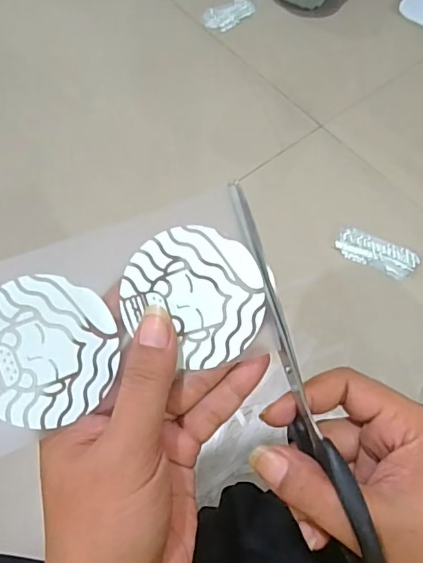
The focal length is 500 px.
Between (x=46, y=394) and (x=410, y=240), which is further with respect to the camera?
(x=410, y=240)

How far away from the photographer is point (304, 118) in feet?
2.624

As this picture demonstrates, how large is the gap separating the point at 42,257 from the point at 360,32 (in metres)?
0.873

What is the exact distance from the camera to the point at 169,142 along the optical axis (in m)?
0.793

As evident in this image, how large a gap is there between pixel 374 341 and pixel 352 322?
0.120ft

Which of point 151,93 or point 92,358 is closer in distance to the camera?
point 92,358

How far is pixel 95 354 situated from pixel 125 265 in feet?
0.147

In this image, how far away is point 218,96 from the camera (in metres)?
0.821

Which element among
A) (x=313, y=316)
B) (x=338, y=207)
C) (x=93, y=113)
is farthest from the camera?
(x=93, y=113)

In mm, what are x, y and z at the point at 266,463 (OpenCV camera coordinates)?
(26, 88, 238)

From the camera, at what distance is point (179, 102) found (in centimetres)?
82.2

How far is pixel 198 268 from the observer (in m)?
0.237

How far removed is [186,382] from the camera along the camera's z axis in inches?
9.68

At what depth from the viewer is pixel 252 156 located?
77.7 cm

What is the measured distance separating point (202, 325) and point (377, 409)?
0.101m

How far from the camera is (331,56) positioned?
88.7 centimetres

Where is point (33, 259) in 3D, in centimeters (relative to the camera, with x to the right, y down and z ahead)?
(-8.2, -1.0, 23.0)

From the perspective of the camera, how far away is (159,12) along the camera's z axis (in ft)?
2.986

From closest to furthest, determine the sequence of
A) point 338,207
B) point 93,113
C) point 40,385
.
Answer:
1. point 40,385
2. point 338,207
3. point 93,113

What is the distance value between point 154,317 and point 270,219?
0.485 m

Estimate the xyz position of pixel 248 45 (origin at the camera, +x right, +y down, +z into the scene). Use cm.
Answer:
(6.2, -40.2, 87.7)

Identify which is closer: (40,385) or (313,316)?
(40,385)

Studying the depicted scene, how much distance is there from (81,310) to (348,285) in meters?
0.500
